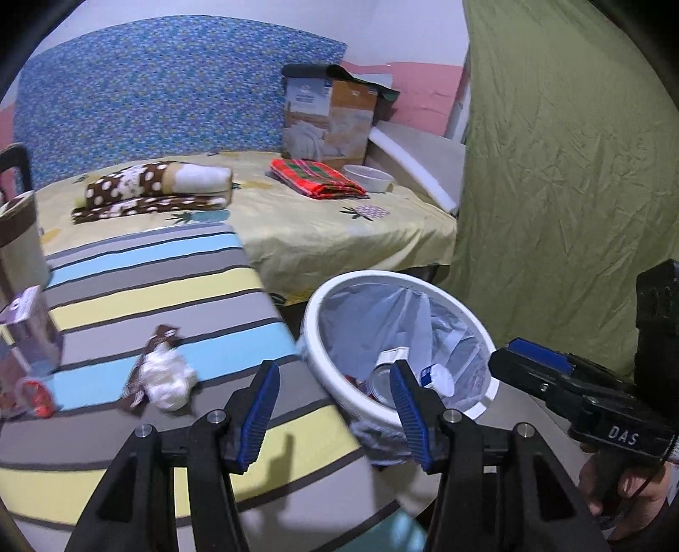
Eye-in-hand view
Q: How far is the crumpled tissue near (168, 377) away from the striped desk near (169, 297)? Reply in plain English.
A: Estimated: 130 millimeters.
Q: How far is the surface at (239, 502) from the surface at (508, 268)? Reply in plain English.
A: Roughly 1059 millimeters in a straight line.
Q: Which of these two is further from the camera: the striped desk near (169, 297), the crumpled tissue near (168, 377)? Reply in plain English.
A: I think the striped desk.
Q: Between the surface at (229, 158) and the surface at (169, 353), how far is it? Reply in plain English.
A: ~1267 millimeters
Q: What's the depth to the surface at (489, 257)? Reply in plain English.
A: Somewhere near 893 millimeters.
